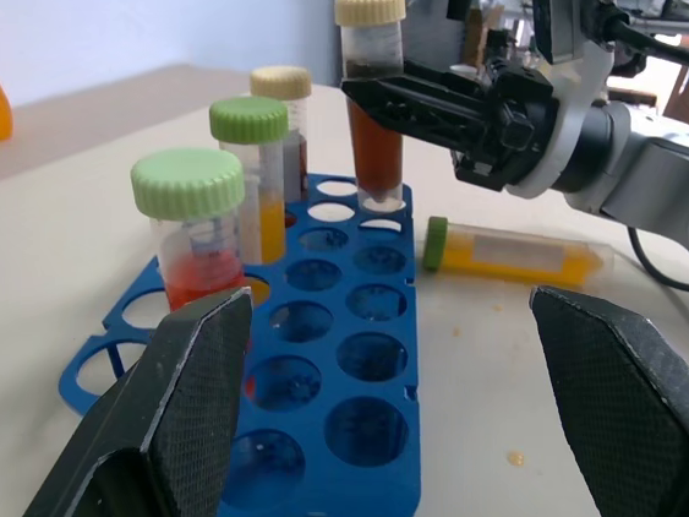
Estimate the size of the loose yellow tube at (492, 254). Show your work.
True size ≈ 10.9 cm
Opposite edges: (424, 243), (597, 272)
Size in pixels = √((597 - 424)² + (272 - 243)²) = 175 px
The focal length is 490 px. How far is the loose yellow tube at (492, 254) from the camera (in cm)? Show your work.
Distance from the camera = focal length × true size / size in pixels = 490 × 10.9 / 175 = 30.5 cm
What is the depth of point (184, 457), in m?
0.066
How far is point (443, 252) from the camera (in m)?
0.313
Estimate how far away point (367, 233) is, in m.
0.274
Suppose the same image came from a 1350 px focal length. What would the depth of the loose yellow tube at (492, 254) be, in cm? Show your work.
Distance from the camera = focal length × true size / size in pixels = 1350 × 10.9 / 175 = 84.1 cm
